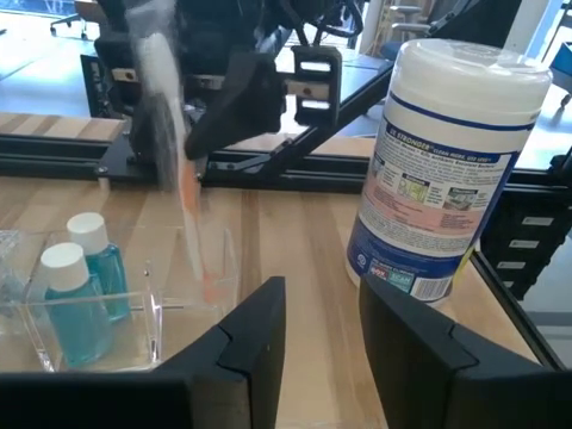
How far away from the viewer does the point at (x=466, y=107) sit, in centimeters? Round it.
24 centimeters
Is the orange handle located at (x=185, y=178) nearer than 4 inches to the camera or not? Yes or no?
no
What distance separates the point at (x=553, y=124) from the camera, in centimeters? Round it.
348 centimeters
